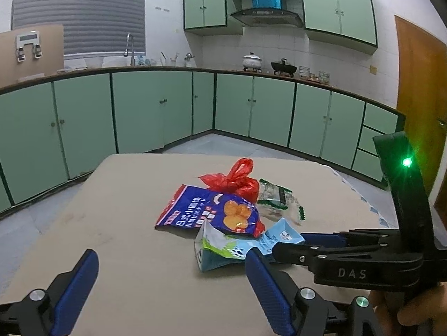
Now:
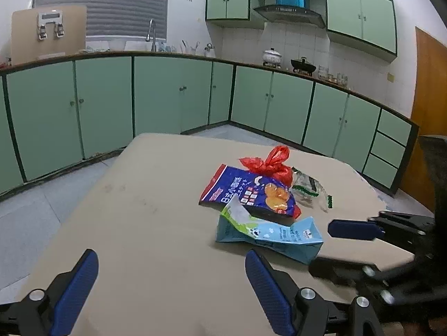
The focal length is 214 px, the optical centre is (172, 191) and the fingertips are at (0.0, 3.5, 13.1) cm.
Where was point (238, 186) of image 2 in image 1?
[196, 207]
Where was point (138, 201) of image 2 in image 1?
[94, 231]
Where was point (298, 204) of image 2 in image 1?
[263, 220]
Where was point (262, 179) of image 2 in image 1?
[222, 197]
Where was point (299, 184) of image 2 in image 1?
[265, 197]
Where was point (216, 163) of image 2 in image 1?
[177, 183]
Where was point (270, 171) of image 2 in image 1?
[232, 187]
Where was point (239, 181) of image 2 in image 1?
[198, 202]
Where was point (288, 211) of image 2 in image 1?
[248, 229]
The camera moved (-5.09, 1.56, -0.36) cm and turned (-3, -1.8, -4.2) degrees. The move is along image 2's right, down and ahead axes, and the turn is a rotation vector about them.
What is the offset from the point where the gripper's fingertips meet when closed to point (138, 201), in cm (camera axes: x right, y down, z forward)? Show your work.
Match in image 1: (94, 231)
Lens distortion: too large to triangulate
Estimated depth ≈ 27.3 cm
Right of the camera = (x − centre x) × depth ÷ focal length = (138 − 172) × 27.3 ÷ 214 = -4.3 cm
Down from the camera = (y − centre y) × depth ÷ focal length = (201 − 191) × 27.3 ÷ 214 = 1.3 cm
Offset = (right, down, depth) − fingertips = (-4.3, 1.3, 27.3) − (0.0, 3.5, 13.1) = (-4.3, -2.2, 14.2) cm
Between the fingers? no
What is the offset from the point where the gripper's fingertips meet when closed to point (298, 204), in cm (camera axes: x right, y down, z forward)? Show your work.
Match in image 1: (263, 220)
Lens distortion: too large to triangulate
Estimated depth ≈ 27.8 cm
Right of the camera ≈ 18.7 cm
Down from the camera ≈ 1.8 cm
Offset = (right, down, depth) − fingertips = (18.7, 1.8, 27.8) − (0.0, 3.5, 13.1) = (18.7, -1.7, 14.7) cm
Between the fingers? no
